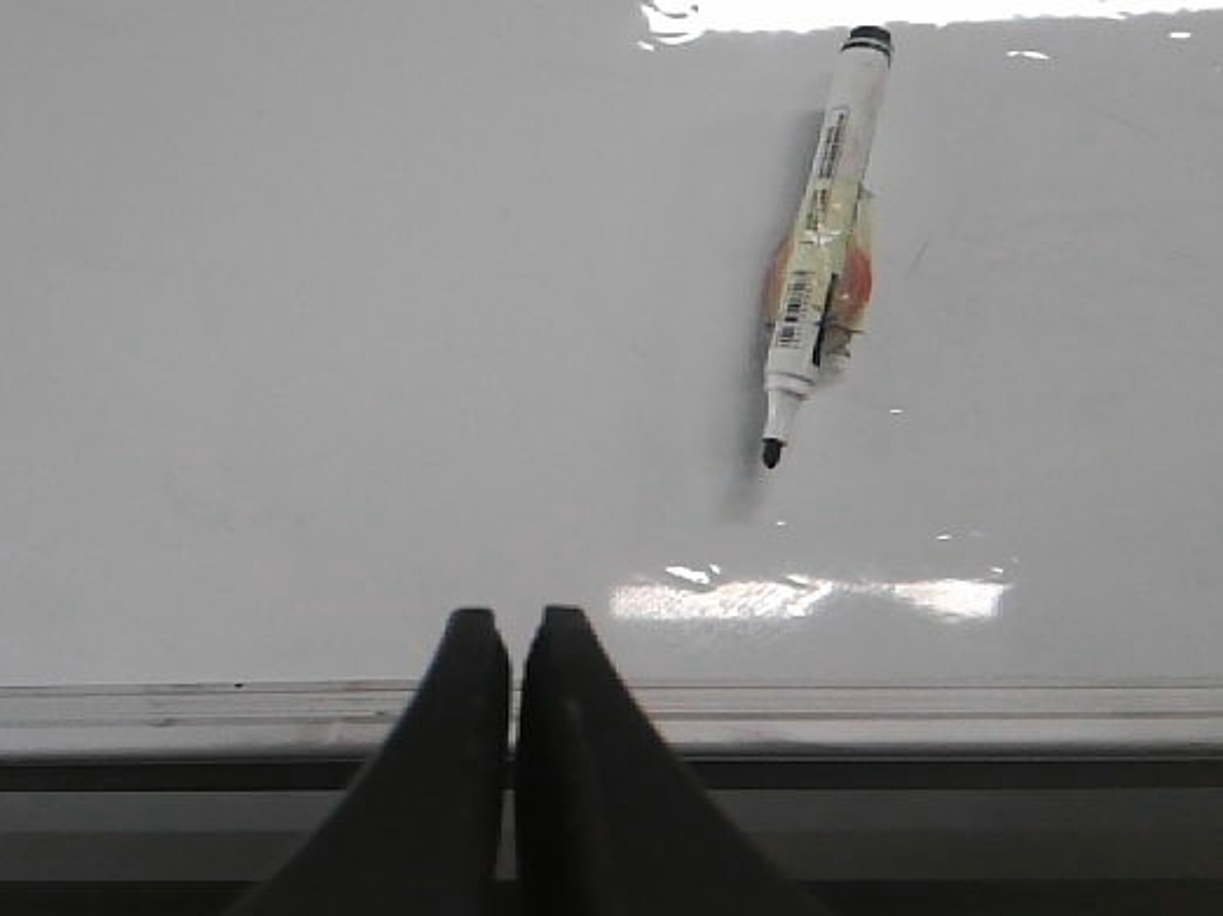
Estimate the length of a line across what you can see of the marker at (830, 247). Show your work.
Real size ≈ 2.5 cm
Edge pixels: (786, 241), (867, 253)
Size in pixels = √((867 - 786)² + (253 - 241)²) = 82 px
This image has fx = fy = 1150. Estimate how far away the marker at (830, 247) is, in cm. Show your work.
Distance = focal length · real size / size in pixels = 1150 · 2.5 / 82 = 35.1 cm
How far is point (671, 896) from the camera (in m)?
0.068
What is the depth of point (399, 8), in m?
0.386
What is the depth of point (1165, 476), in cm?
33.6
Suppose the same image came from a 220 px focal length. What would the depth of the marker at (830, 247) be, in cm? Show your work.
Distance = focal length · real size / size in pixels = 220 · 2.5 / 82 = 6.7 cm
